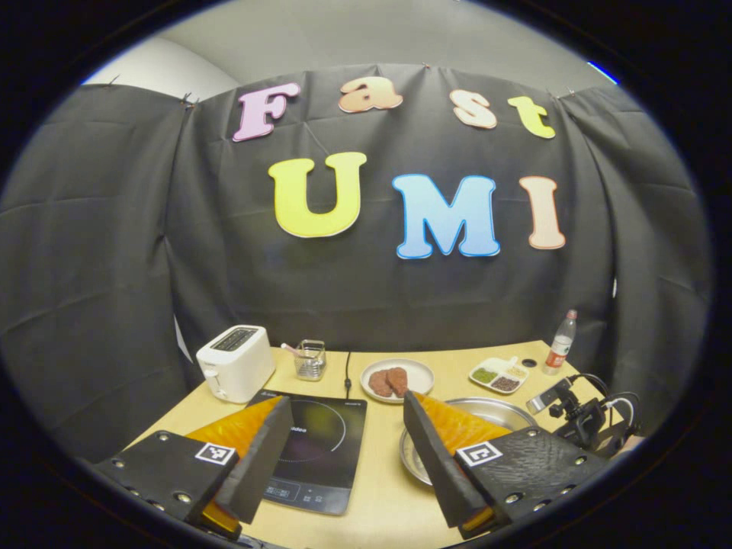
The estimated distance from the white toaster at pixel (x=233, y=362) to the cooktop at pixel (x=319, y=446) is 31.3 cm.
In this image, the depth of the white toaster at pixel (x=233, y=362) is roughly 50.4 cm.
The cooktop at pixel (x=319, y=446) appears at a camera distance of 35.4 cm.
In camera coordinates, the pot at pixel (x=498, y=414) has a depth of 39.8 cm.
The scene depth at point (x=252, y=354) is 58.4 cm.
In the depth comparison of point (x=296, y=415) and point (x=181, y=355), the closer one is point (x=296, y=415).
